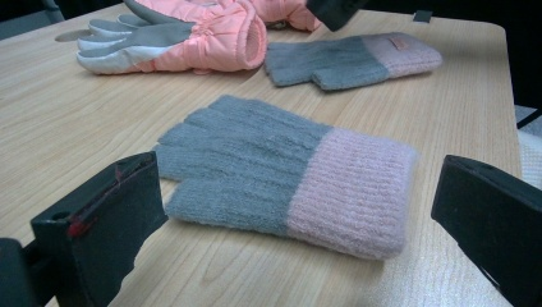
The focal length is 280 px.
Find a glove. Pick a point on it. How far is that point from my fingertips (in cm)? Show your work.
Where the fingertips would meet: at (294, 172), depth ≈ 11.4 cm
Glove: at (350, 62), depth ≈ 25.9 cm
Ahead = object depth − fingertip depth = 25.9 − 11.4 = 14.5 cm
Right of the fingertips ≈ 6.5 cm
Down from the fingertips ≈ -9.3 cm
Total distance = √(ahead² + right² + down²) = √(14.5² + 6.5² + (-9.3)²) = 18.4 cm
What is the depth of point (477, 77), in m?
0.250
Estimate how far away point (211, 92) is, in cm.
25.0
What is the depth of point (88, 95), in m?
0.258
